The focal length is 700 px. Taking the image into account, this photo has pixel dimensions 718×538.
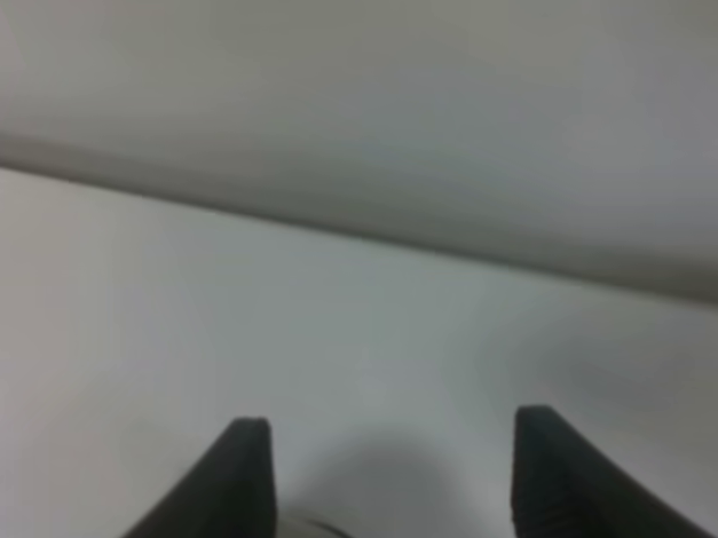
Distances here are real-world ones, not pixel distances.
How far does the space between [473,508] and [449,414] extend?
0.146ft

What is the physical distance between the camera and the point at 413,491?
326mm

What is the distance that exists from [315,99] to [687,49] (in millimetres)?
181

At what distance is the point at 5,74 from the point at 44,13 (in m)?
0.082

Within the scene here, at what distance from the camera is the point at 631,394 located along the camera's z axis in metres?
0.346

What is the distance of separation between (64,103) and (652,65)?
34.3cm

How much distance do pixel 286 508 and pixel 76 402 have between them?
11.8 centimetres

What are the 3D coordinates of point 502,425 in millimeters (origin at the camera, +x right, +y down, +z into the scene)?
(70, 76, 340)

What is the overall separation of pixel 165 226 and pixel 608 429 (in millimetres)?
258

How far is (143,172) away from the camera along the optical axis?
48.9 centimetres

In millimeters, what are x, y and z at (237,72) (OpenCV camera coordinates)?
(-65, -105, 374)

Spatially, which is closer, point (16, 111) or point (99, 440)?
point (99, 440)

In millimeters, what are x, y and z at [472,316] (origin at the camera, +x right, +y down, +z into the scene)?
(60, 25, 366)

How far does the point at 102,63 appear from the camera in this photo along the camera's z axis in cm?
39.9

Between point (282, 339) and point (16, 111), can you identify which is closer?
point (282, 339)

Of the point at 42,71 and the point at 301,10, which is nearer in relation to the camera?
the point at 301,10

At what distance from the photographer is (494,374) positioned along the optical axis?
35.2 centimetres

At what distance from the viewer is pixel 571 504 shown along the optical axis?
96 millimetres

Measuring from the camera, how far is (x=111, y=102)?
1.412 feet

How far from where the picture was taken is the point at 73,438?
34.1cm

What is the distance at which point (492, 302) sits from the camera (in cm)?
37.0
